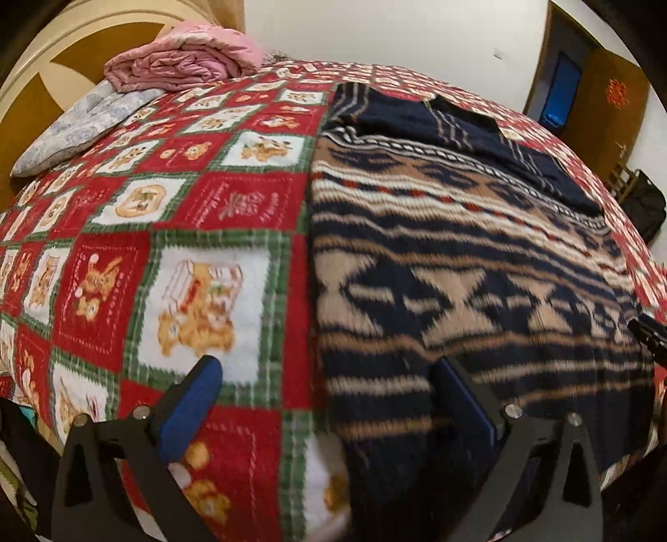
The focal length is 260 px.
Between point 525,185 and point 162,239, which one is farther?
point 525,185

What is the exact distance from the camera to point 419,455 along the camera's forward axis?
0.079 metres

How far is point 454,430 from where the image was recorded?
8.5cm

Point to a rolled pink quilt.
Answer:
(184, 63)

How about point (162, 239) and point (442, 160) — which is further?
point (442, 160)

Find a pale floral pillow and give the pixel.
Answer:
(79, 129)

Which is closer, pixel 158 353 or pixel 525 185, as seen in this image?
pixel 158 353

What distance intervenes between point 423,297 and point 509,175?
0.843ft

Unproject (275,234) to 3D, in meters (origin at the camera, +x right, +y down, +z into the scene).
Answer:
(-0.029, -0.029, 0.141)

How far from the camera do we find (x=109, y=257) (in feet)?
0.438

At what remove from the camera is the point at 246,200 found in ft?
0.543

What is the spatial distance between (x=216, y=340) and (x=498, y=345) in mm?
143

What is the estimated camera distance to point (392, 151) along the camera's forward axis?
0.209 meters

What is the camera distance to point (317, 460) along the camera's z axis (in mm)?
93

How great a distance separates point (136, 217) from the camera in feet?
0.502

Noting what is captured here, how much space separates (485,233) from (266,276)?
0.148 meters

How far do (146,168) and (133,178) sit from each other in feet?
0.063

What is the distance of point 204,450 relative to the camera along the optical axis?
92mm

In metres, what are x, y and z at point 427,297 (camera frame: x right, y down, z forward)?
(0.050, 0.006, 0.119)
